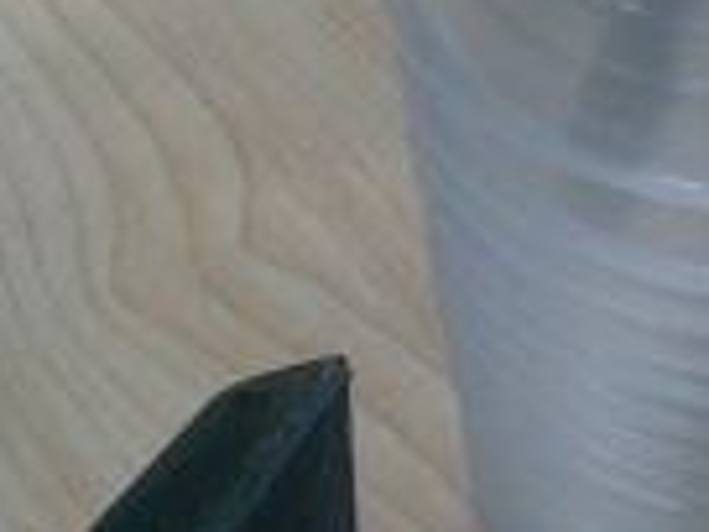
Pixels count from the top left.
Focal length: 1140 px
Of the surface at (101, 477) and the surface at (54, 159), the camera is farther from the surface at (54, 159).
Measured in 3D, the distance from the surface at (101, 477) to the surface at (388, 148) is 3.5 inches.
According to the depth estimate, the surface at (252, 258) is 8.9 inches from the camera.
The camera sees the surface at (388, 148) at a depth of 9.5 inches.
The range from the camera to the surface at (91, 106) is 10.4 inches.
